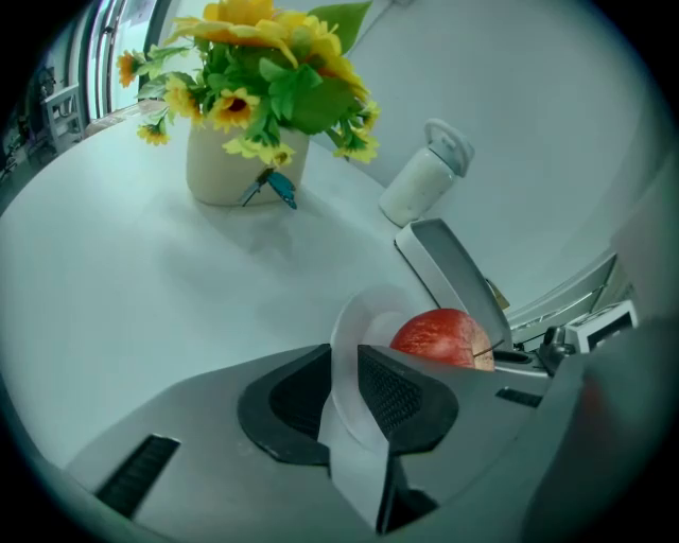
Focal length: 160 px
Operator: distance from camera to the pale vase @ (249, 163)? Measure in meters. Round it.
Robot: 0.10
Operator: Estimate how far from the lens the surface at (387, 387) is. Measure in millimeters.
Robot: 70
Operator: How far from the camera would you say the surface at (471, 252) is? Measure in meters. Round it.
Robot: 0.62
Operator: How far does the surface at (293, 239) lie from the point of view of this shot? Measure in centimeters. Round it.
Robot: 15
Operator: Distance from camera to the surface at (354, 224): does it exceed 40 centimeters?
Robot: Nope
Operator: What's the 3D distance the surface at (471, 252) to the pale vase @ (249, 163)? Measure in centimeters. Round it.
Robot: 84
